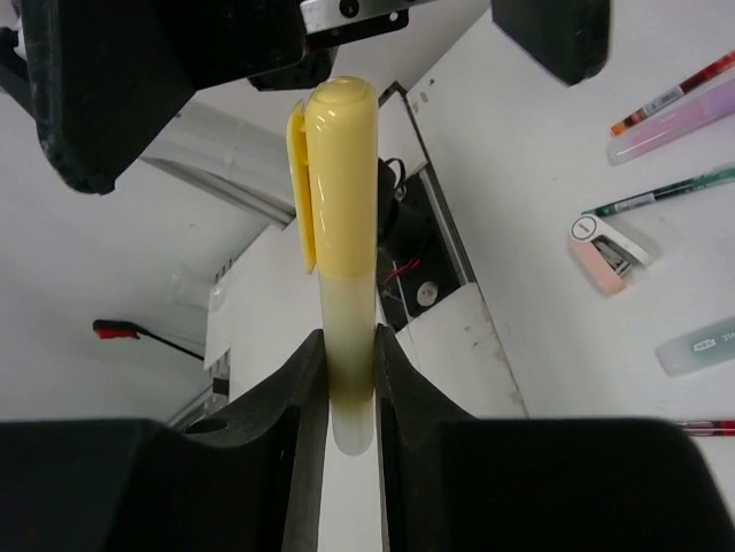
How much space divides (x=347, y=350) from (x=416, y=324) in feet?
1.312

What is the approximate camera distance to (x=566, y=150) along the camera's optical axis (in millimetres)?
446

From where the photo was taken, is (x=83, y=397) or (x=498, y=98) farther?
(x=83, y=397)

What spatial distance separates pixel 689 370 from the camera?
0.305 metres

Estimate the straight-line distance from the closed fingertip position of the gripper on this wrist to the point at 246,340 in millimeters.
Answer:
706

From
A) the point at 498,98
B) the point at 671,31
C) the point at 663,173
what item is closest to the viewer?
the point at 663,173

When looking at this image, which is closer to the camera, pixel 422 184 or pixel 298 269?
pixel 422 184

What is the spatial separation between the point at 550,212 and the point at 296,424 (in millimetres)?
414

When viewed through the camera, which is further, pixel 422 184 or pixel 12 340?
pixel 12 340

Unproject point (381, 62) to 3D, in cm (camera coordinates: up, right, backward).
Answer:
(34.0, 1.9, -70.9)

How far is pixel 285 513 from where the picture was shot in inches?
2.51

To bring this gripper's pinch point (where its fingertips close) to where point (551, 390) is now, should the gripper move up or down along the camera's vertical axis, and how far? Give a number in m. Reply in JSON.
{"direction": "down", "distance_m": 0.073}

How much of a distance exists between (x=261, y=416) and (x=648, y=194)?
384mm

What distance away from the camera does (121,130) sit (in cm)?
10.0

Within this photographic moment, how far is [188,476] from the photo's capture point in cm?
4.0

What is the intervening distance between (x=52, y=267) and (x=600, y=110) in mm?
986

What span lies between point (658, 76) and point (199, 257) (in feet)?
2.744

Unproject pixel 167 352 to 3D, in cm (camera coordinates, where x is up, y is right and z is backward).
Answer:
(-19.4, -53.7, -119.7)

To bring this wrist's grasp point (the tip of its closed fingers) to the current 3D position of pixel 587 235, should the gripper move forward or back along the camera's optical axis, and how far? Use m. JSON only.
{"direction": "forward", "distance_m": 0.220}

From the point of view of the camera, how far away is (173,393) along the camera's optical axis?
1.353 m

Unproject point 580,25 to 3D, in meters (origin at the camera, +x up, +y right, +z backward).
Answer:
(0.038, 0.032, -0.068)

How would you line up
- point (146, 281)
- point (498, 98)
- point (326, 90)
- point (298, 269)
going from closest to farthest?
point (326, 90) < point (498, 98) < point (298, 269) < point (146, 281)

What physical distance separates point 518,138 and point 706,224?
0.220 metres

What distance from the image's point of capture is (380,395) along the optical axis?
9.1 centimetres

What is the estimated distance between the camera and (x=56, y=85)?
0.083 metres

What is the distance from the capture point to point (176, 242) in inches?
35.79

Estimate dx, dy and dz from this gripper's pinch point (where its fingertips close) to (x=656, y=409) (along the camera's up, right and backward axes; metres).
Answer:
(-0.072, 0.205, -0.163)
